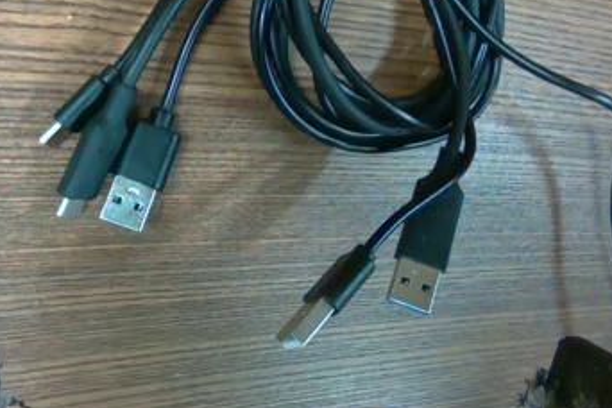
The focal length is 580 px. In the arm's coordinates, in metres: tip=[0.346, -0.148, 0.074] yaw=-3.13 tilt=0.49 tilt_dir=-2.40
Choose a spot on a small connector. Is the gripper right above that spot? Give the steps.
Small connector: at (142, 170)
Going straight down, the gripper lands at: (171, 229)
Gap right in the image ≈ -0.010 m
Gap up in the image ≈ 0.021 m
Image right, in the arm's axes = (cos(yaw), sin(yaw)) = (cos(-3.13), sin(-3.13)) = (-1.000, -0.012)
Image up, in the arm's axes = (-sin(yaw), cos(yaw)) = (0.012, -1.000)
Move = gap right × image right + gap up × image up = -0.010 × (-1.000, -0.012) + 0.021 × (0.012, -1.000) = (0.010, -0.021) m
New position = tip + move = (0.346, -0.148) + (0.010, -0.021) = (0.356, -0.169) m
Length of the move = √(0.010² + (-0.021)²) = 0.023 m
Lined up (within 0.02 m)? 0.023 ≥ 0.02, so no
